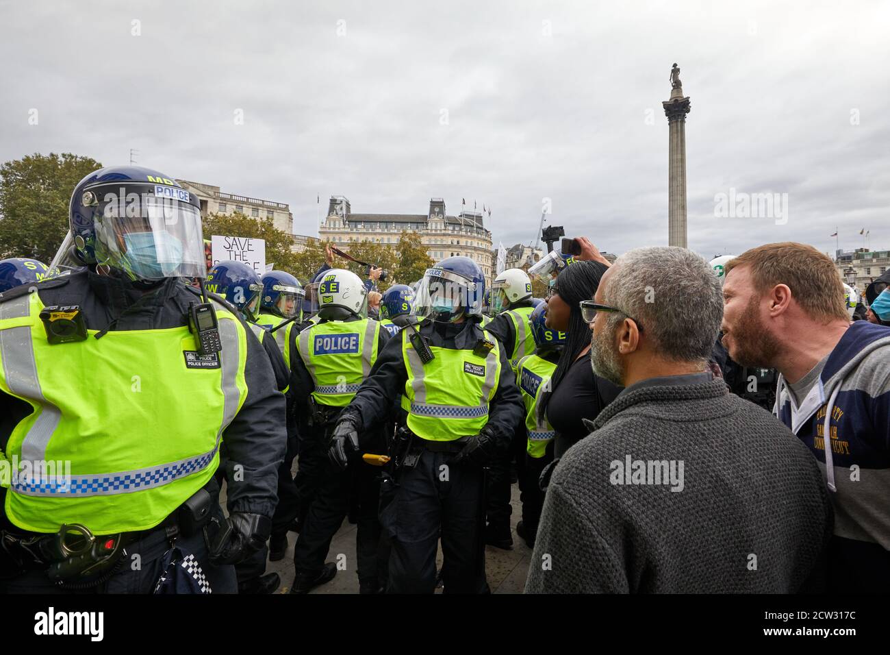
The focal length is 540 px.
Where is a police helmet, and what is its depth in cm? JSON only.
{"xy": [136, 225], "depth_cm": 125.2}
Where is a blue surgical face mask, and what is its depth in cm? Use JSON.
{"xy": [150, 253], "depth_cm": 126.3}
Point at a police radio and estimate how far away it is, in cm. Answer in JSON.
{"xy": [205, 325], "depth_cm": 126.6}
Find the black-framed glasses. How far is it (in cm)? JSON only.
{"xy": [598, 307], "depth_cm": 102.8}
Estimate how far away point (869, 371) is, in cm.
97.9
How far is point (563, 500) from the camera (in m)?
0.81
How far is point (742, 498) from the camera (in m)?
0.82
